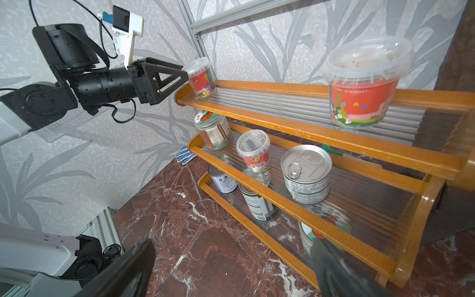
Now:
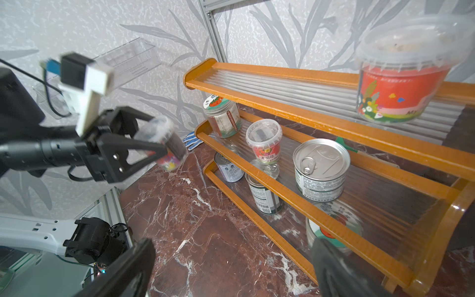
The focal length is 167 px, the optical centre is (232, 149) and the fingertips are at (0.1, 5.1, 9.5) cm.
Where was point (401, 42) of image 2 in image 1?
[358, 59]
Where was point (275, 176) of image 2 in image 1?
[267, 183]
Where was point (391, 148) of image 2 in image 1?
[360, 149]
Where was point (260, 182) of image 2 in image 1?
[253, 190]
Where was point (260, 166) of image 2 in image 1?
[252, 175]
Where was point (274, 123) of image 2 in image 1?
[262, 133]
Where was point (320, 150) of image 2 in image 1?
[305, 156]
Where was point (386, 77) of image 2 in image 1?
[348, 89]
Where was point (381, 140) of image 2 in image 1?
[351, 143]
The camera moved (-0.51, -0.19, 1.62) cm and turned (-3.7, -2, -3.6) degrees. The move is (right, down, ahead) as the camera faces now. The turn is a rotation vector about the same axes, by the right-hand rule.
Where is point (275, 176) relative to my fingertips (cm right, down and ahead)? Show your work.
Same point in image 1: (267, 183)
Lens distortion: small
Without the rotation = (267, 183) rotated by (3.7, 2, 3.6) degrees = (271, 174)
Shift in x = 271 - 275 = -4 px, too small to triangulate
Depth by eye ≈ 33.0 cm
Right of the camera ≈ 8.6 cm
Down from the camera ≈ 4.9 cm
From the fingertips = (right, down, depth) - fingertips = (8.6, 4.9, 33.0) - (0.1, 5.1, 9.5) = (8.5, -0.2, 23.5) cm
Between the fingers? no
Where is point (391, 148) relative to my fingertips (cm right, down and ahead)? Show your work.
Same point in image 1: (360, 149)
Lens distortion: small
Without the rotation = (360, 149) rotated by (3.7, 2, 3.6) degrees = (370, 147)
Shift in x = 370 - 391 = -21 px
Pixels from centre = 370 - 232 = 138 px
Depth = (focal length * move right - pixels from centre * move ahead) / shift = (167 * (-0.51) - 138 * 1.62) / (-21) = (-85.17 - 223.56) / (-21) = -308.73 / (-21) = 14.7 cm
Right of the camera = (x - centre x) * depth / focal length = (391 - 232) * 14.7 / 167 = 14.0 cm
Down from the camera = (y - centre y) * depth / focal length = (148 - 149) * 14.7 / 167 = -0.1 cm
From the fingertips = (right, down, depth) - fingertips = (14.0, -0.1, 14.7) - (0.1, 5.1, 9.5) = (13.9, -5.2, 5.2) cm
Between the fingers? no
